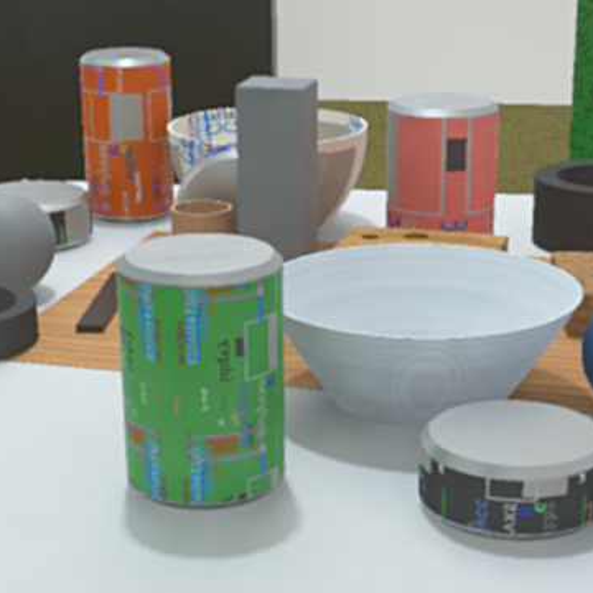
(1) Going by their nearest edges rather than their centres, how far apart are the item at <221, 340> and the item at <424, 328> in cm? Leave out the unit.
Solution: 3
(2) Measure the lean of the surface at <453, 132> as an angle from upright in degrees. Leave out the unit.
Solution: 0
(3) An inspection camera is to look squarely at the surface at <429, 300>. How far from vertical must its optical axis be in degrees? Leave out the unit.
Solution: 58
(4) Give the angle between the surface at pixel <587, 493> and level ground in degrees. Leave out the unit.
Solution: 90
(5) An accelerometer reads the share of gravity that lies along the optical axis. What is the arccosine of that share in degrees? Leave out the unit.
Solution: 73
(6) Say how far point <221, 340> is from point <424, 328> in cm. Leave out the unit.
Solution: 23
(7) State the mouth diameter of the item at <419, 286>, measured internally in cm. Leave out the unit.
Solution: 16
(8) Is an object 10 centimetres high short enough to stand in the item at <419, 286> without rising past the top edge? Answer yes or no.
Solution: No.
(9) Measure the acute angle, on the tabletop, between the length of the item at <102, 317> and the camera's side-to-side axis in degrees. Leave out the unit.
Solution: 85
